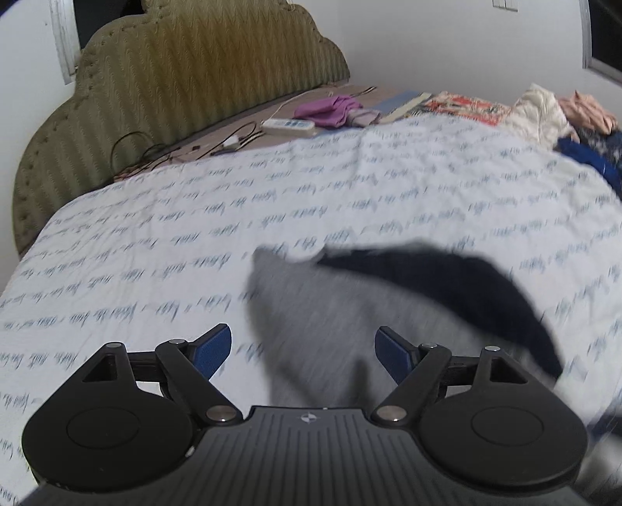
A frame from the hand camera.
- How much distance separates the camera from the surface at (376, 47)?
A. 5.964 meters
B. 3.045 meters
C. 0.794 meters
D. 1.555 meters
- D
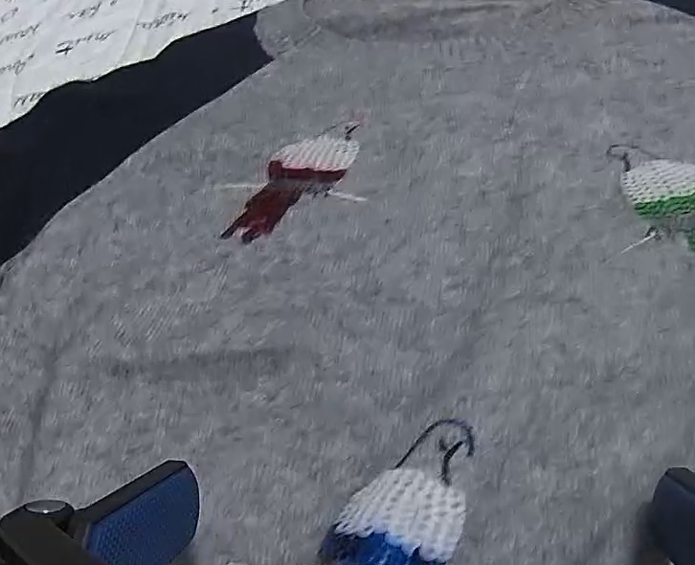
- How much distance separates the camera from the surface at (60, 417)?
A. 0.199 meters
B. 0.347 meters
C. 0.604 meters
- A
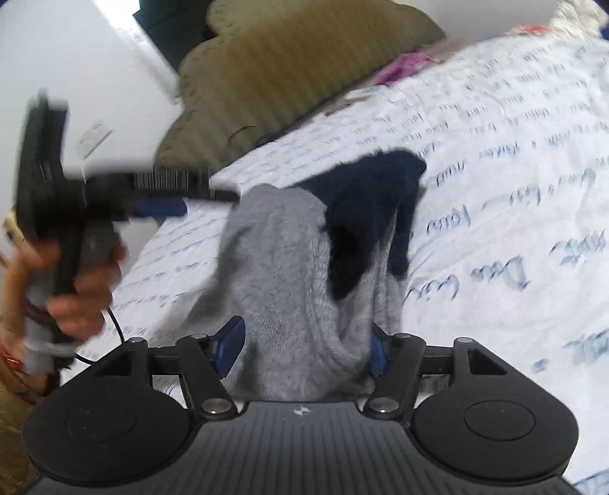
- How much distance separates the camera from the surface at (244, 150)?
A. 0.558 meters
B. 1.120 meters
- B
